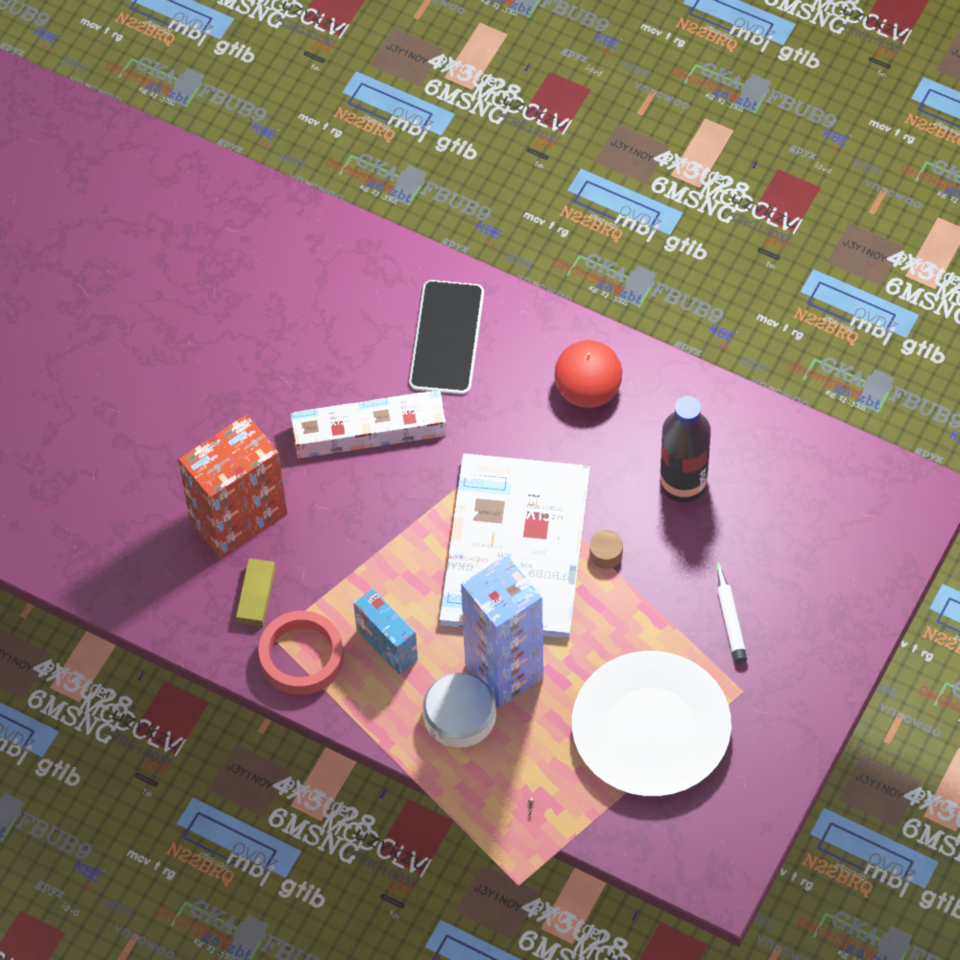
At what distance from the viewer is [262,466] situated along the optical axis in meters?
4.308

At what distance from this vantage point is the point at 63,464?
448.6cm

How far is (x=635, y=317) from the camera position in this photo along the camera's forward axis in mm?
5365

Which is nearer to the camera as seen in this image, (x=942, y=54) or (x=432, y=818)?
(x=432, y=818)

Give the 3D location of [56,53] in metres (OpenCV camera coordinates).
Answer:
(-0.649, -0.653, 5.611)

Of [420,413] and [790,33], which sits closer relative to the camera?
[420,413]

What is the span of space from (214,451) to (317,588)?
219 millimetres

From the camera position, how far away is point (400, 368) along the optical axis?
454.1cm

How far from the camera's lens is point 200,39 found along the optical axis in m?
5.617

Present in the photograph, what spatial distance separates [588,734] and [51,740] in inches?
41.70

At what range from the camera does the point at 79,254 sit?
4630 millimetres

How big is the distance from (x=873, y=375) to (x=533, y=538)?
1.059m

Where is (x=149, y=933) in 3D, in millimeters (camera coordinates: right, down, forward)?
(-444, 609, 4919)

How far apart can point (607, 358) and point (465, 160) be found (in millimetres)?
1108

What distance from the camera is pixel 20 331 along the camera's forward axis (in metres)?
4.578

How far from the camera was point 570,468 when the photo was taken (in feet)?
14.598

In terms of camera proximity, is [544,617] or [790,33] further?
[790,33]
